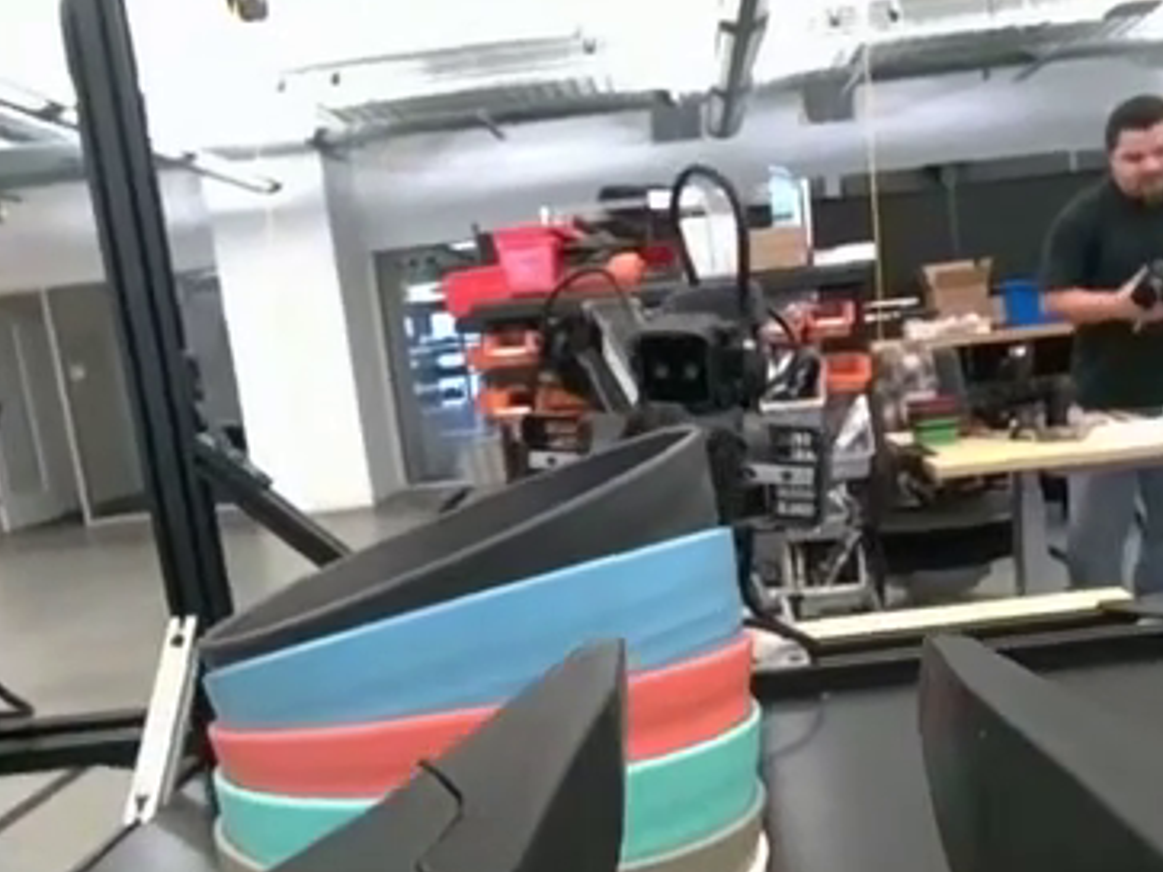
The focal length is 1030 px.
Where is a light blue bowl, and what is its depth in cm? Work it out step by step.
Position in the image: (443, 658)
Edges: (221, 723), (735, 585)
Apparent size = √((735 − 221)² + (723 − 585)²) = 532 px
Actual size ≈ 12.5 cm
Depth = focal length × actual size / apparent size = 1030 × 12.5 / 532 = 24.2 cm
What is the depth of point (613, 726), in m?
0.089
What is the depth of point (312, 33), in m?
4.614
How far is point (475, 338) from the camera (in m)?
2.685
